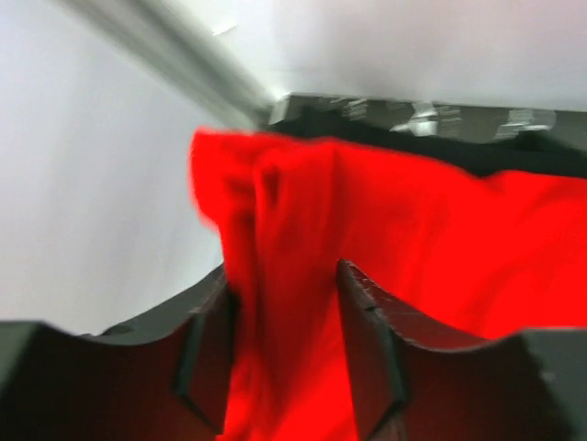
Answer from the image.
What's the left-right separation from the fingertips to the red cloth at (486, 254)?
right: 4.2 inches
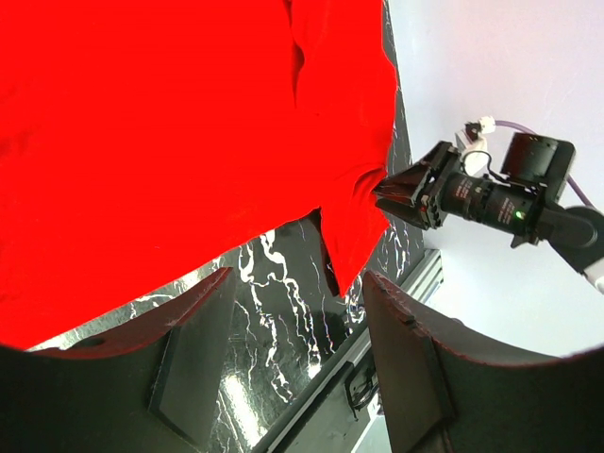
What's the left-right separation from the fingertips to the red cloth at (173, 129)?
left: 4.2 inches
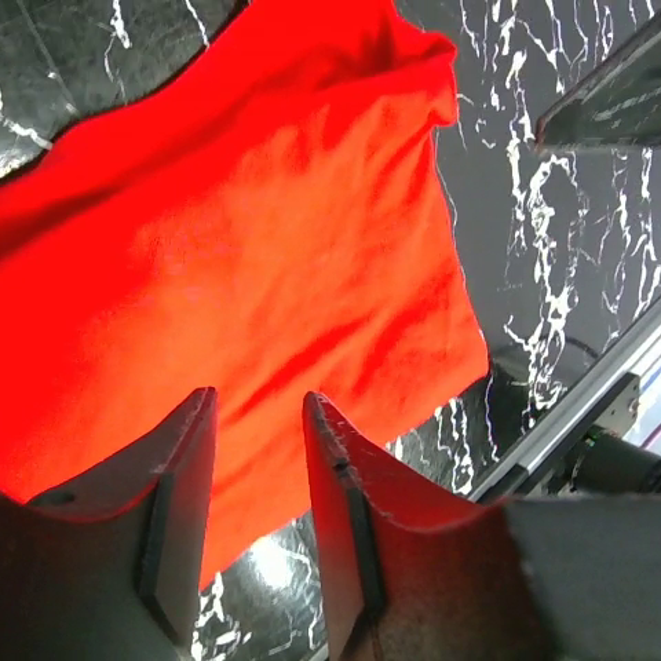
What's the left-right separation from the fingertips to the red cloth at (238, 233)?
left: 0.4 inches
